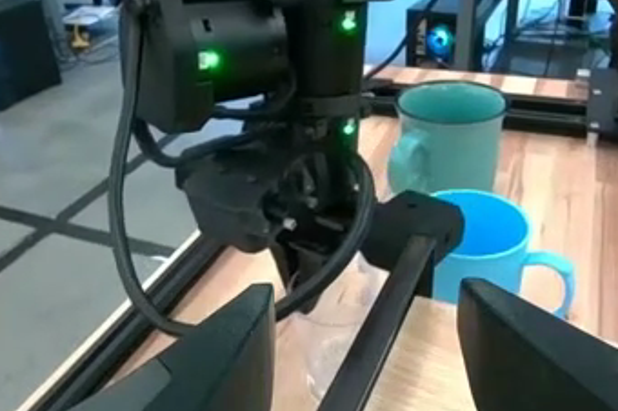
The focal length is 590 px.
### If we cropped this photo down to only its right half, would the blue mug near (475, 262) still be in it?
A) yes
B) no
A)

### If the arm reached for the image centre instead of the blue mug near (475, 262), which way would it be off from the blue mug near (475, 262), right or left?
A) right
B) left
B)

